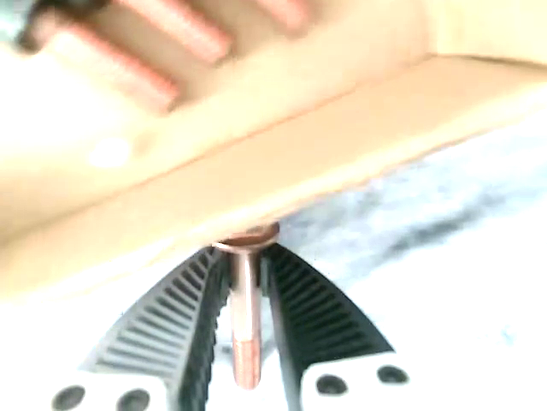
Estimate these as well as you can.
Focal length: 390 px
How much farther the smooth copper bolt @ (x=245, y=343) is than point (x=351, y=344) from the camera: 4.4 cm.
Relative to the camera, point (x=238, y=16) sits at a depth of 8.9 cm.
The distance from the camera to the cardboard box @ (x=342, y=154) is 7.3 cm.
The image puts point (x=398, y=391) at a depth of 7.0 cm.
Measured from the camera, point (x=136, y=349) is 8.2 cm away.
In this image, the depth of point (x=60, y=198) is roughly 10.9 cm.
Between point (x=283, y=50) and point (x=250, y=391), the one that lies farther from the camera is point (x=250, y=391).
